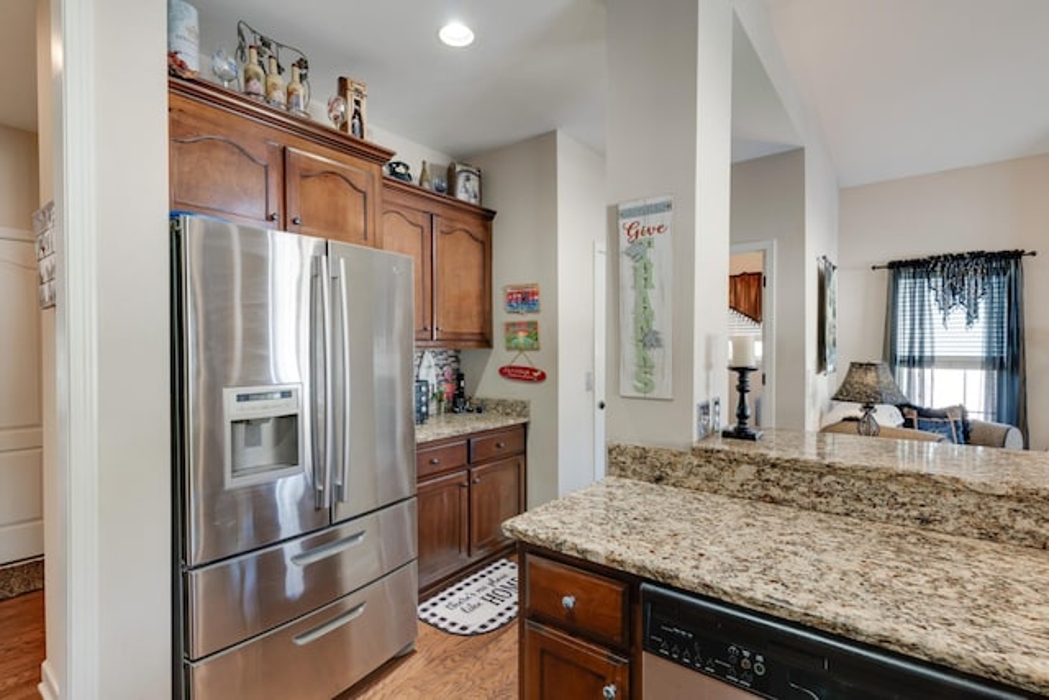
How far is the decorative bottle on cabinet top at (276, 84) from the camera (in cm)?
216.2
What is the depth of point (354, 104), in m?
2.471
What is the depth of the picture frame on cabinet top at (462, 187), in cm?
345.5
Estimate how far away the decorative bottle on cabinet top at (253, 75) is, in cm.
208.0
